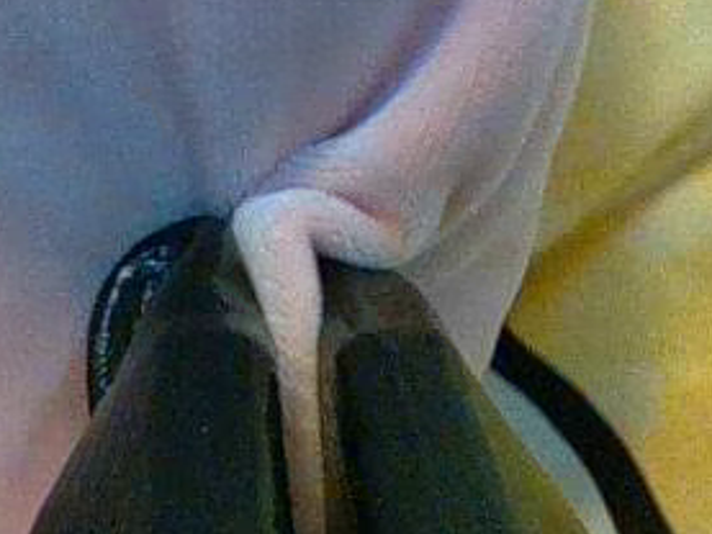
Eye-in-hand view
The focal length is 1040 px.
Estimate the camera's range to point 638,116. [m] 0.12 metres
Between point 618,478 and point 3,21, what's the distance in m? 0.10 metres
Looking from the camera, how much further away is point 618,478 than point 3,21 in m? 0.06 metres
